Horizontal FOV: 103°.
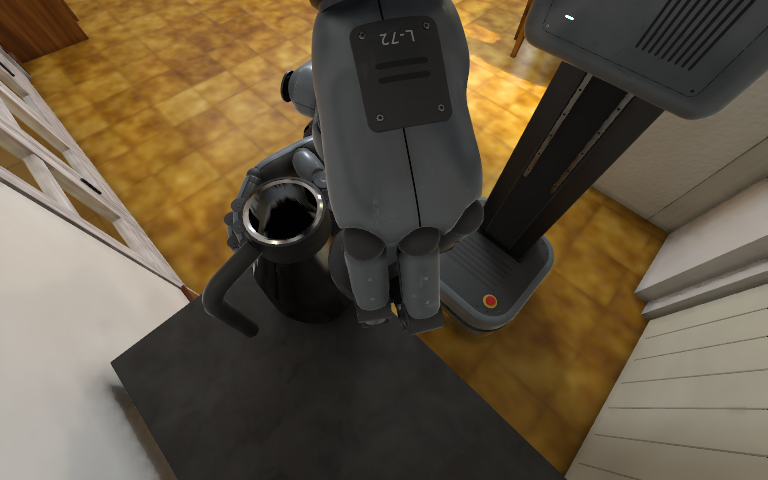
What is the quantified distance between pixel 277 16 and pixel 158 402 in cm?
276.7

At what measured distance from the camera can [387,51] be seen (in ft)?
0.372

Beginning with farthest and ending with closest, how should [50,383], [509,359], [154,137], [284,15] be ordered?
[284,15] → [154,137] → [509,359] → [50,383]

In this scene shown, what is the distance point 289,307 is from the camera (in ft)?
1.138

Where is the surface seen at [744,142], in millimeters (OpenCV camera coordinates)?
(1291, -349, 1099)

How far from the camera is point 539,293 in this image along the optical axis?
1.324 meters

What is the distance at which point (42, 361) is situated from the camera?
34.7 centimetres

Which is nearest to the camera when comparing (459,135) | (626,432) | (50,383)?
(459,135)

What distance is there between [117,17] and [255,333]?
316.9 cm

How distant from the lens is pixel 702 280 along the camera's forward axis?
42.94 inches

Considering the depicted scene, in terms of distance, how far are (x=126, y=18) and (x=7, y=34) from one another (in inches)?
26.66

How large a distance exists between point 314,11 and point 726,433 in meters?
3.062

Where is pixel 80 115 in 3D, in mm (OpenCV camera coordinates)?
(-1753, -719, 1773)

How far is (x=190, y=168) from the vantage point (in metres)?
1.606

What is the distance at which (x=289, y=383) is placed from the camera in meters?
0.401

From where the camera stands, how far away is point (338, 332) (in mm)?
434

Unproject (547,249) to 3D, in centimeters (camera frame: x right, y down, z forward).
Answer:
(60.9, 3.5, 114.4)

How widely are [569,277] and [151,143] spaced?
87.94 inches

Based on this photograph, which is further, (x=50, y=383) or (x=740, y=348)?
(x=740, y=348)

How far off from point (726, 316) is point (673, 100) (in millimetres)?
941

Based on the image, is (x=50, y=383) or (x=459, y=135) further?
(x=50, y=383)

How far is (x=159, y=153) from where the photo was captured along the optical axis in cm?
165.0

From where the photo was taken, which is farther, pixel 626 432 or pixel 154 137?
pixel 154 137
